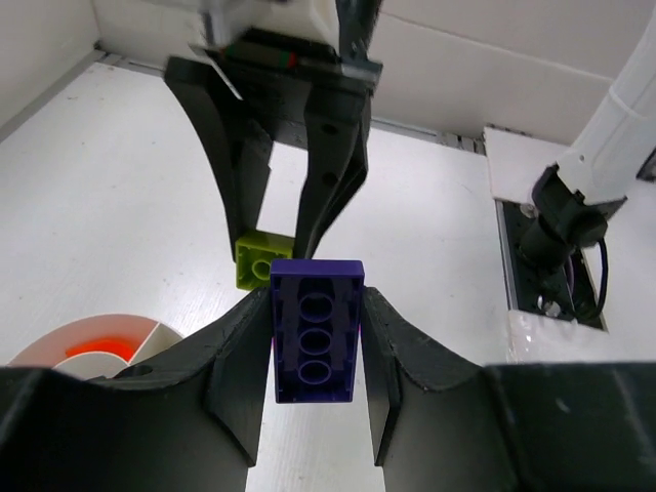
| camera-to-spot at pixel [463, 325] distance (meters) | 0.48 |
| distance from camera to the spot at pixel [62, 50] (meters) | 0.64 |
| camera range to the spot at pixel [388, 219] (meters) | 0.56 |
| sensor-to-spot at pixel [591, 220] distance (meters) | 0.44 |
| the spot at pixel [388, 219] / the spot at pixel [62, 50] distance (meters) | 0.59 |
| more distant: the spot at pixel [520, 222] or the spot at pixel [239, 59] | spot at pixel [520, 222] |
